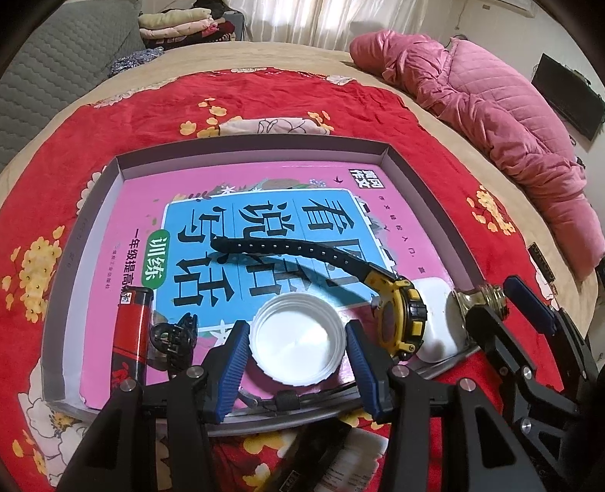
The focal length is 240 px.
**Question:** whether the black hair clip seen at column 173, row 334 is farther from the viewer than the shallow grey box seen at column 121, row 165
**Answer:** no

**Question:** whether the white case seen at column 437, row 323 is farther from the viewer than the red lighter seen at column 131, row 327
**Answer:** yes

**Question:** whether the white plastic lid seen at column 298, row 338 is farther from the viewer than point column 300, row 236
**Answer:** no

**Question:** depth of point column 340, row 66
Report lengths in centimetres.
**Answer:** 74 centimetres

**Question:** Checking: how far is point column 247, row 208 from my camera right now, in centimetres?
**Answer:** 18 centimetres

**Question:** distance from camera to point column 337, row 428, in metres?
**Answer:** 0.10 metres

